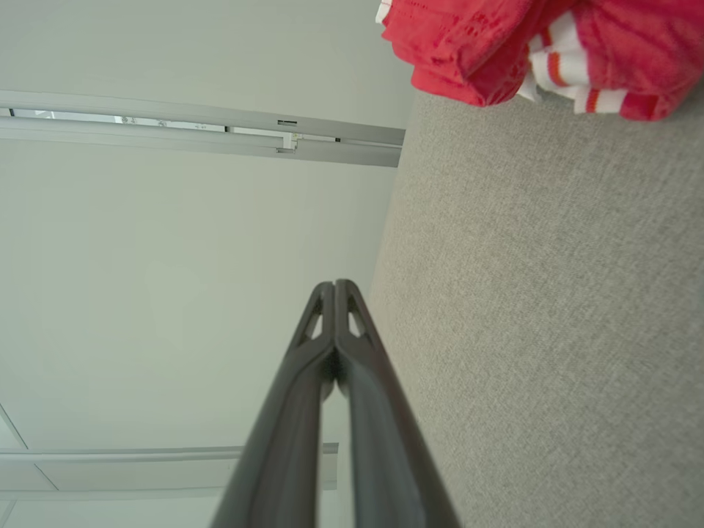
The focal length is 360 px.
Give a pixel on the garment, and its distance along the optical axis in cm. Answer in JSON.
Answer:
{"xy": [544, 44], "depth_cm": 13.6}

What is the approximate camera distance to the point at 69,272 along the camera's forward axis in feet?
2.373

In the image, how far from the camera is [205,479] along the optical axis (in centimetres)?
117.4

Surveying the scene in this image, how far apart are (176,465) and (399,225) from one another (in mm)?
1181

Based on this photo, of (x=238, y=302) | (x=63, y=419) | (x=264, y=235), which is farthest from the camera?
(x=63, y=419)

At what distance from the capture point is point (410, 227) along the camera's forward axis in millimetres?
345

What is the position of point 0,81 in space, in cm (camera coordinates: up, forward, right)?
(30.4, 52.6, -57.9)

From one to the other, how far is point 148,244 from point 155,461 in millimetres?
788

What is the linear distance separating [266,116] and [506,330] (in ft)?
1.906

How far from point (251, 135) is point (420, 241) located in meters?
0.464

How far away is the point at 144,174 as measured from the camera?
64.7 cm

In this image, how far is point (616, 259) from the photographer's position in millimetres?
147

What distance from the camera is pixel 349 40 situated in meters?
0.597

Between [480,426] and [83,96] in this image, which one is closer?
[480,426]

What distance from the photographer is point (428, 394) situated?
11.10 inches

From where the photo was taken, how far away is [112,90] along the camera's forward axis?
568 mm

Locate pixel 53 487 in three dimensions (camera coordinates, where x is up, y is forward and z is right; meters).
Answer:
(-0.766, 1.116, -1.016)
